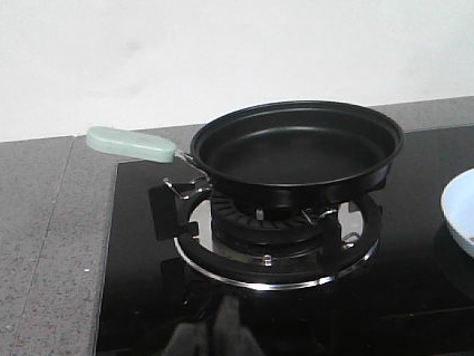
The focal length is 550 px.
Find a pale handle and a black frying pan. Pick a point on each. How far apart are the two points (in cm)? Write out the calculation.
Pale handle: at (109, 141), depth ≈ 38.4 cm
Black frying pan: at (296, 153), depth ≈ 48.2 cm
Offset across the image ≈ 14.5 cm
Depth offset = 48.2 − 38.4 = 9.8 cm
Straight-line distance = √(offset across the image² + depth offset²) = √(14.5² + 9.8²) = 17.5 cm
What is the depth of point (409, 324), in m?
0.378
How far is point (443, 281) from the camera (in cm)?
41.1
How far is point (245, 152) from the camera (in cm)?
48.7
